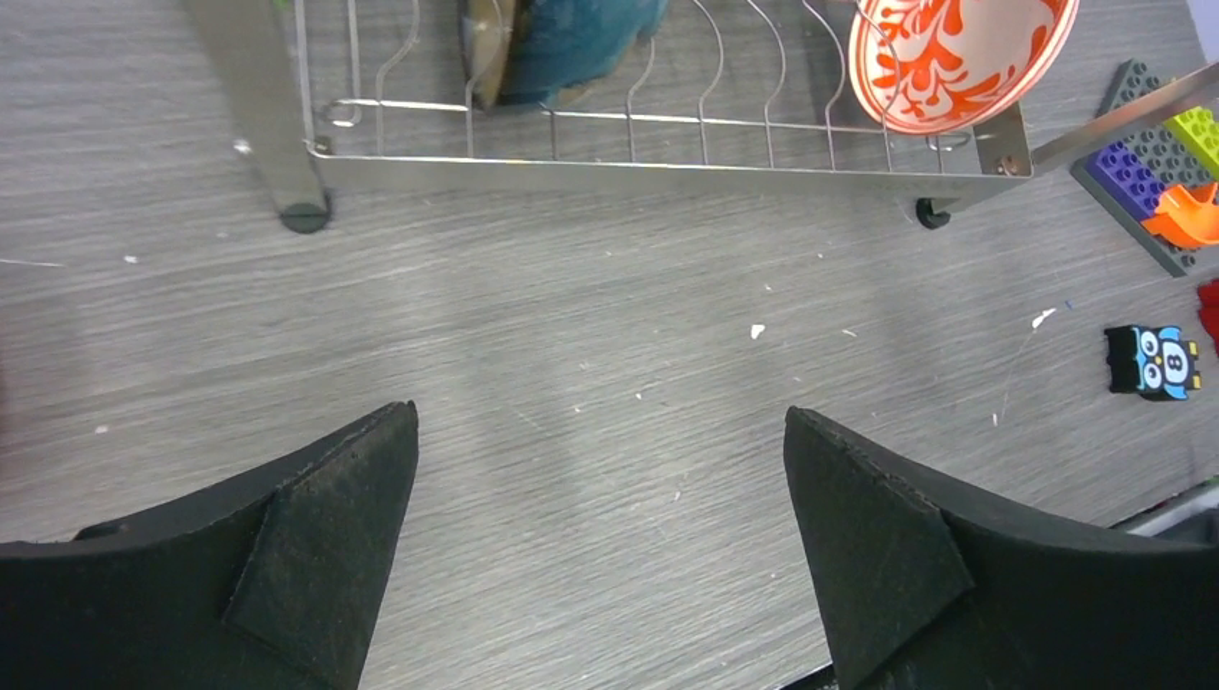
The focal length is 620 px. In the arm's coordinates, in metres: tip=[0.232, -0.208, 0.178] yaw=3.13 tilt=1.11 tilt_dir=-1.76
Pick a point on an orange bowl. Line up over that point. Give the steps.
Orange bowl: at (975, 46)
Going straight down, the gripper lands at: (489, 449)
Gap right in the picture ≈ 0.245 m
Gap up in the picture ≈ 0.222 m
Picture right, in the arm's axes = (cos(yaw), sin(yaw)) = (cos(3.13), sin(3.13)) = (-1.000, 0.012)
Picture up, in the arm's axes = (-sin(yaw), cos(yaw)) = (-0.012, -1.000)
Move = gap right × picture right + gap up × picture up = 0.245 × (-1.000, 0.012) + 0.222 × (-0.012, -1.000) = (-0.248, -0.219) m
Goal = tip + move = (0.232, -0.208) + (-0.248, -0.219) = (-0.016, -0.427) m
Length of the move = √((-0.248)² + (-0.219)²) = 0.331 m
Lined up to begin with (within 0.02 m)? 0.331 ≥ 0.02, so no
